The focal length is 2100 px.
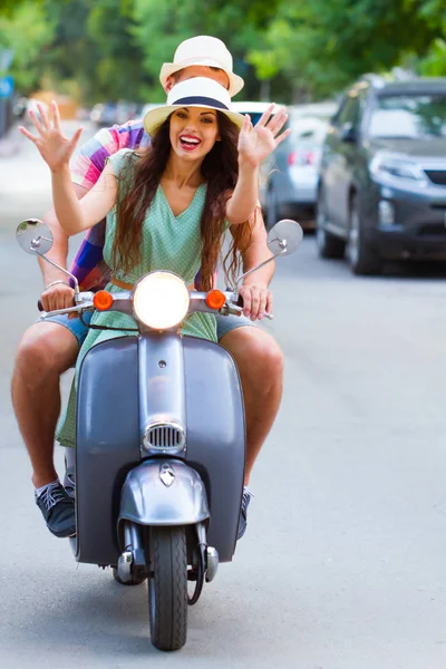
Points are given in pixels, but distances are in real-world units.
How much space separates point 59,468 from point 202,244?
310 cm

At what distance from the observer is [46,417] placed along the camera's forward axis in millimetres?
6382

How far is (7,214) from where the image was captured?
2935 cm

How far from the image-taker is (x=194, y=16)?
66916 millimetres

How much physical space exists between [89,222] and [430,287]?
12.3 metres

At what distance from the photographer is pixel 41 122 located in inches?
229

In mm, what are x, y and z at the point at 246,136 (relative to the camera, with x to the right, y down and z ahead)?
(68, -565, 6001)

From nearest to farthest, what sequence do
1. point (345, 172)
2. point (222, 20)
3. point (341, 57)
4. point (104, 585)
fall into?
1. point (104, 585)
2. point (345, 172)
3. point (341, 57)
4. point (222, 20)

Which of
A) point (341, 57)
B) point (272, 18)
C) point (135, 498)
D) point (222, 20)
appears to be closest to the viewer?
point (135, 498)

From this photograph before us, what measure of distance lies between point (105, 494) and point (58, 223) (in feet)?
2.97

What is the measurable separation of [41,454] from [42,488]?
0.39 ft

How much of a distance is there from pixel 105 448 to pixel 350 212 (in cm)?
1427

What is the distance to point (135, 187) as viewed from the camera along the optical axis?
6234mm

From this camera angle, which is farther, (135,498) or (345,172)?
(345,172)

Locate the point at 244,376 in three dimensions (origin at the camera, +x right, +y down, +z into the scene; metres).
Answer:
(0.07, 0.13, 6.30)

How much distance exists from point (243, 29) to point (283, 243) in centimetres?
5817

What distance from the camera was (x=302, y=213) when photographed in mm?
25317

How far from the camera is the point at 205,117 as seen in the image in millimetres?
6234

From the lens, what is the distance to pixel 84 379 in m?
5.93

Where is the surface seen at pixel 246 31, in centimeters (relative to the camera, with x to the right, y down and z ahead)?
(73, -927, 6437)

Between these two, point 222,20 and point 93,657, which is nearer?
point 93,657

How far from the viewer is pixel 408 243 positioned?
1869 cm

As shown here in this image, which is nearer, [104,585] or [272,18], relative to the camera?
[104,585]
